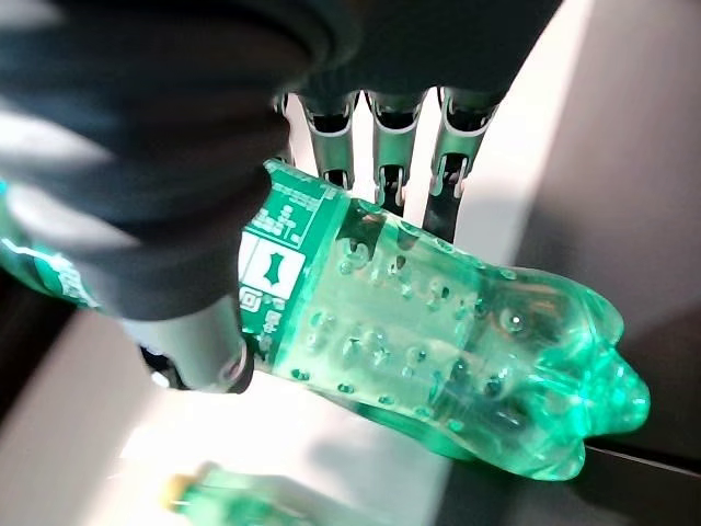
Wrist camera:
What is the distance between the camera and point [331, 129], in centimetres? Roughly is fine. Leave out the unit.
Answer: 13
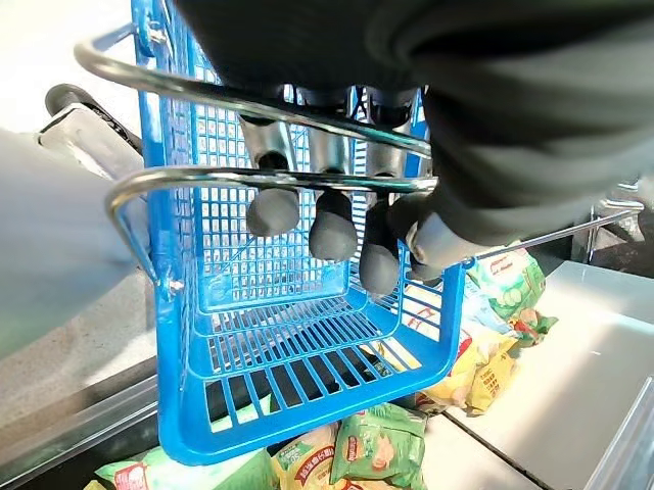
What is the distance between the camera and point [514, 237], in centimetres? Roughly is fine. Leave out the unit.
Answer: 9
